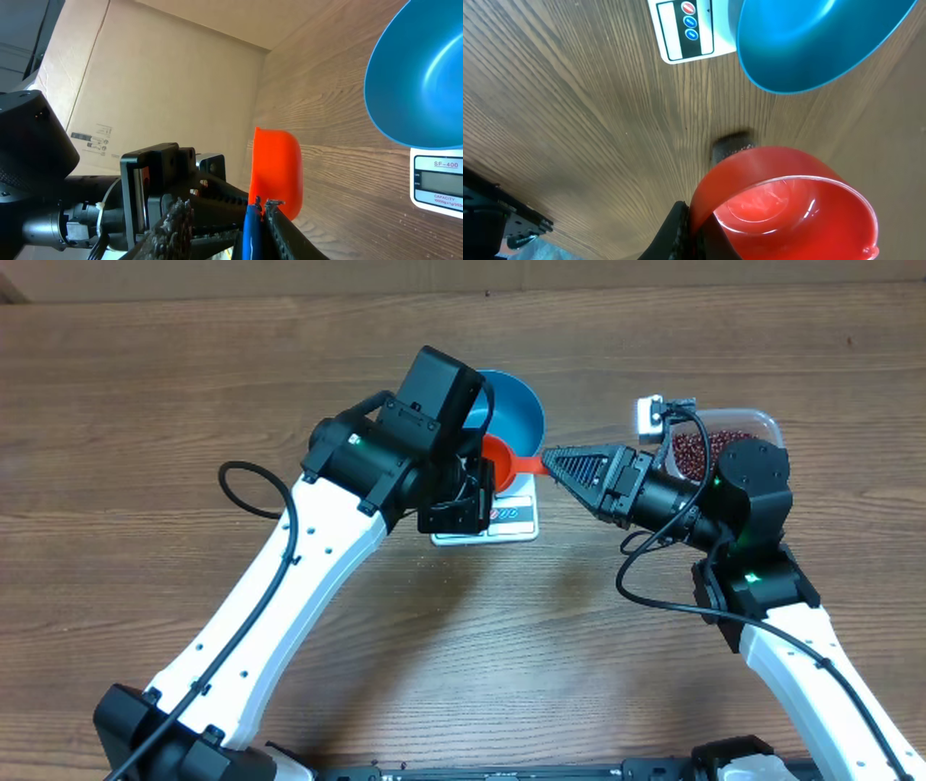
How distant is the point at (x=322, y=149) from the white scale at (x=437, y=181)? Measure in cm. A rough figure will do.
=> 24
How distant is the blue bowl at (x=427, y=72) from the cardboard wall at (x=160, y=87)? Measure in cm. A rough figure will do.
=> 79
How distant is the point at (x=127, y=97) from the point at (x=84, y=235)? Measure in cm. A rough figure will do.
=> 77
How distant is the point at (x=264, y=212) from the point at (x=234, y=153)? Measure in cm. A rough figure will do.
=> 89
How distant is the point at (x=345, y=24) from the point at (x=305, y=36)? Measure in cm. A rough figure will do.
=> 18
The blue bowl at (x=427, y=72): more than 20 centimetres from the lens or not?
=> yep
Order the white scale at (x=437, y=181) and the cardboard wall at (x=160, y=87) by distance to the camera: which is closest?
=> white scale
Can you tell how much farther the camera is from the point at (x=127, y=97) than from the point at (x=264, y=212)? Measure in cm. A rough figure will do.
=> 76
